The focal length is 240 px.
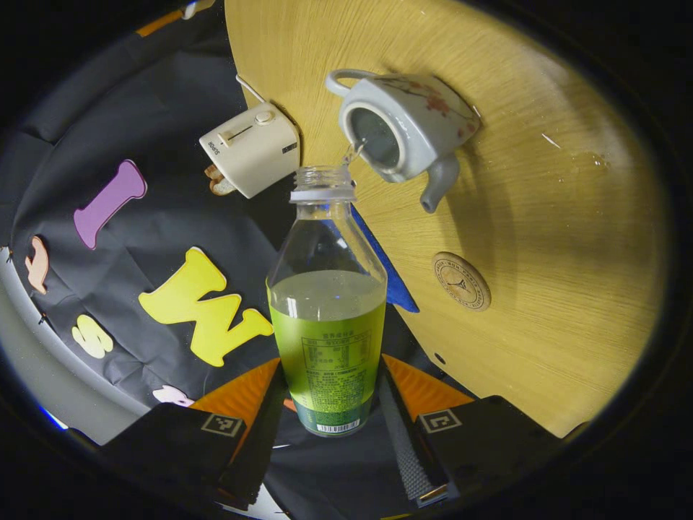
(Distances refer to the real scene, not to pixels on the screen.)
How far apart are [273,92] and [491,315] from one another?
1.814 ft

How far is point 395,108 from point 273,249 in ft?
1.518

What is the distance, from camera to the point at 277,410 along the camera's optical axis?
8.8 cm

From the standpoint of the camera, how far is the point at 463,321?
351 millimetres

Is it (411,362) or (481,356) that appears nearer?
(481,356)

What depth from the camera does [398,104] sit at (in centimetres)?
7.5

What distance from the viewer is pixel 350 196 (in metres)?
0.092

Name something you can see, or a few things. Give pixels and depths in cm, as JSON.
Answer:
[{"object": "round coaster", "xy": [461, 282], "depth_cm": 28.6}]

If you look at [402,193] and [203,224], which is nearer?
[402,193]

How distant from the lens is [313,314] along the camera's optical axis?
0.083 metres

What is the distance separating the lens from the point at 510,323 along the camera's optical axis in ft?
0.799

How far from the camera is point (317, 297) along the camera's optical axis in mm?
84

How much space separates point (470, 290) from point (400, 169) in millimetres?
243

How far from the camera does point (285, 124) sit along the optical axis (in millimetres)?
277

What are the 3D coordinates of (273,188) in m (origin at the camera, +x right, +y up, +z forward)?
(-0.163, 0.184, 0.476)

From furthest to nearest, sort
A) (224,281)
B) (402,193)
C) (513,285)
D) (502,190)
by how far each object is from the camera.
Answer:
(224,281) → (402,193) → (513,285) → (502,190)

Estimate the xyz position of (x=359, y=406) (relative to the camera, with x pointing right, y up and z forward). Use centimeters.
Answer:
(1.0, -9.7, 10.8)

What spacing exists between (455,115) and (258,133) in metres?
0.289
